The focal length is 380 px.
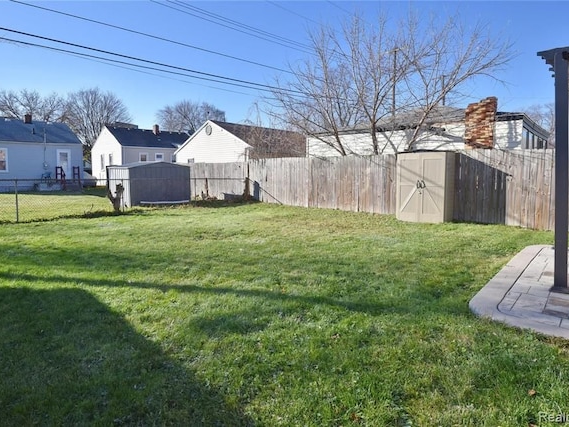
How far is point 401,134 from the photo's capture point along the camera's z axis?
1305 cm

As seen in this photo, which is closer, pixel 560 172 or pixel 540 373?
pixel 540 373

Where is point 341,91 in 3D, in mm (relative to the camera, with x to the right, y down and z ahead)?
(1861, -3997, 12450)

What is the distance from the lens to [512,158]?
7.63m

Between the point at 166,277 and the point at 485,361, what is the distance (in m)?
3.24

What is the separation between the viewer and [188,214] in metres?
10.6

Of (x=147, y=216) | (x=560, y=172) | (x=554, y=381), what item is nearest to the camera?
(x=554, y=381)

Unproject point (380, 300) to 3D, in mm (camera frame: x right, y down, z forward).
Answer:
(862, 782, 3422)

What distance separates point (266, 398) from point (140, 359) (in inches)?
38.9

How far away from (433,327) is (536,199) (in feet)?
19.6

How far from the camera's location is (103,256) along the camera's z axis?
5361mm

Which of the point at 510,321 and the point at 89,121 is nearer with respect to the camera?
the point at 510,321

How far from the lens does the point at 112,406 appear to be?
2.05 metres

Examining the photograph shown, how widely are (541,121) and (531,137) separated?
658 inches

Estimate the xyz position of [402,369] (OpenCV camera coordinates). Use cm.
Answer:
(71, 93, 228)

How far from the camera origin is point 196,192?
50.7ft

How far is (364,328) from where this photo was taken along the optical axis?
2838 millimetres

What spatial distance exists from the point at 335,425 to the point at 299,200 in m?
10.2

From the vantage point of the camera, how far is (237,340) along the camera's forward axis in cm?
272

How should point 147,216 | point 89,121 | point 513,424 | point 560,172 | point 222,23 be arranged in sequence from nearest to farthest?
point 513,424
point 560,172
point 147,216
point 222,23
point 89,121

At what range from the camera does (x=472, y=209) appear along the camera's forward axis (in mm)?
8224

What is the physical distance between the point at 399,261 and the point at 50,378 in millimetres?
3908
